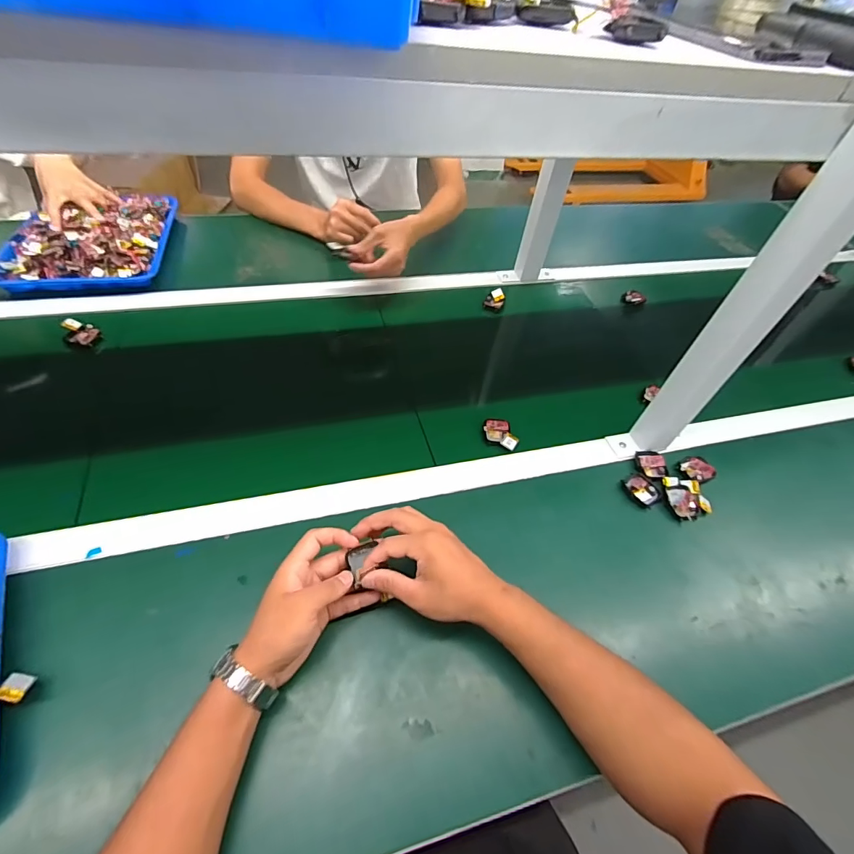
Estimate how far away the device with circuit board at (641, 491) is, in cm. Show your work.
Edges: (626, 478), (656, 503)
Real span ≈ 5.2 cm
Span in pixels = √((656 - 626)² + (503 - 478)²) = 39 px
Focal length ≈ 430 px
Distance from the camera = focal length × real span / span in pixels = 430 × 5.2 / 39 = 57.3 cm
